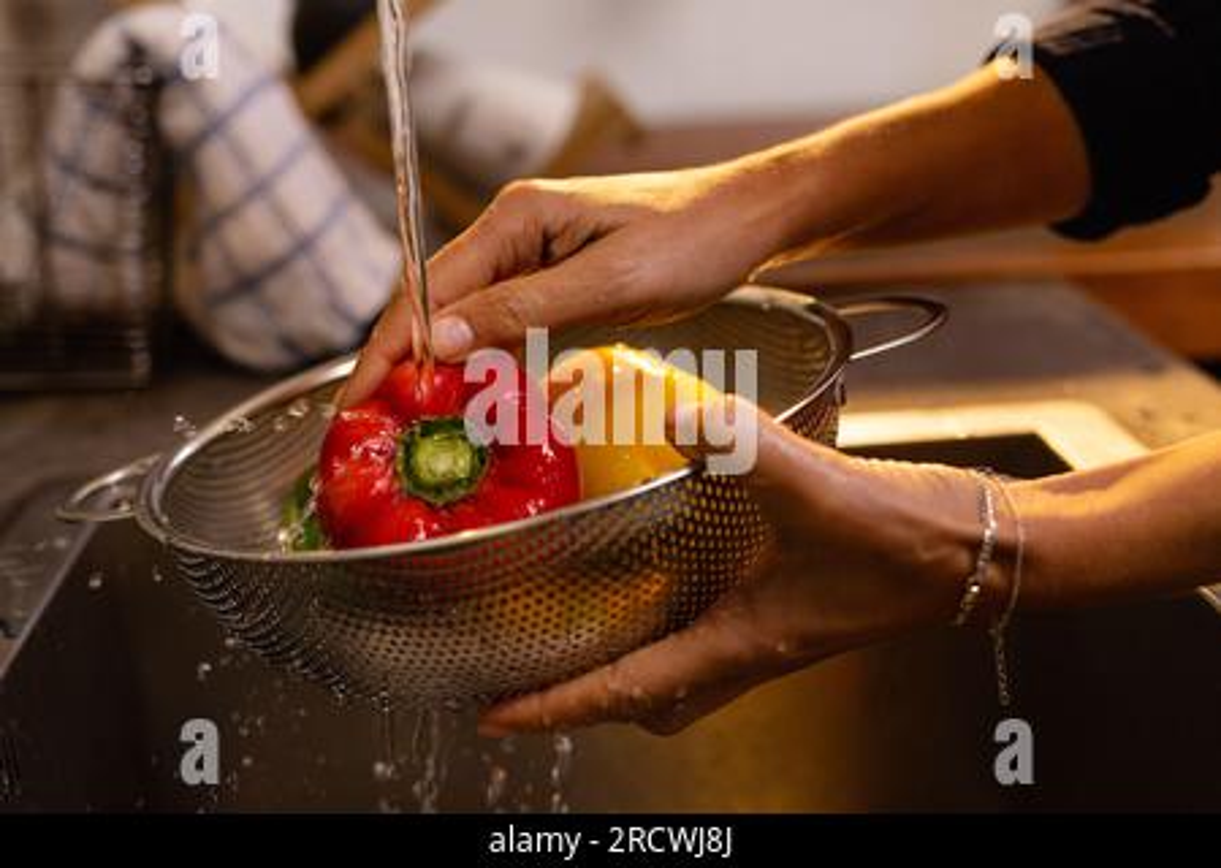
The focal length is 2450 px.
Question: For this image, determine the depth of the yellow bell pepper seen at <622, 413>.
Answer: 84.1 cm

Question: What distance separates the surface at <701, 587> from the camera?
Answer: 81.0 cm

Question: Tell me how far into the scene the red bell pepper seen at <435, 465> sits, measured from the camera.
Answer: 81.3 cm

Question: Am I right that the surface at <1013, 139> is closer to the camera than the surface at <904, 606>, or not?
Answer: no

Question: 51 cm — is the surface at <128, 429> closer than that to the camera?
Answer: no

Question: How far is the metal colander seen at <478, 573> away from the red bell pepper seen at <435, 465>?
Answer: 5.8 cm

